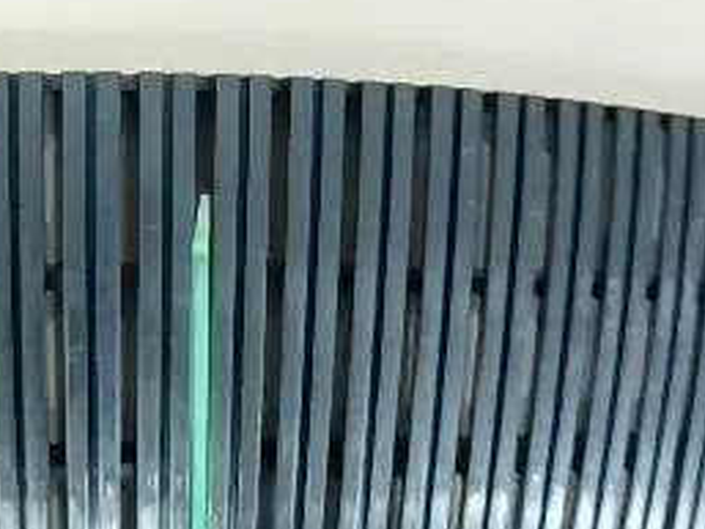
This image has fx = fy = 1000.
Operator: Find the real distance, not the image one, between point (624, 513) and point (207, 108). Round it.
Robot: That's roughly 15 cm.
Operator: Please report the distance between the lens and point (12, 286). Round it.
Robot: About 20 cm.
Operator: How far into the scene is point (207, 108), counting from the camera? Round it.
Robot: Close to 21 cm.
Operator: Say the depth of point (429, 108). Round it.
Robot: It's roughly 22 cm from the lens.
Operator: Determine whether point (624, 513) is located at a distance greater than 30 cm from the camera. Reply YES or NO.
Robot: NO
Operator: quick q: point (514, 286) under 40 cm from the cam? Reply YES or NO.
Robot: YES
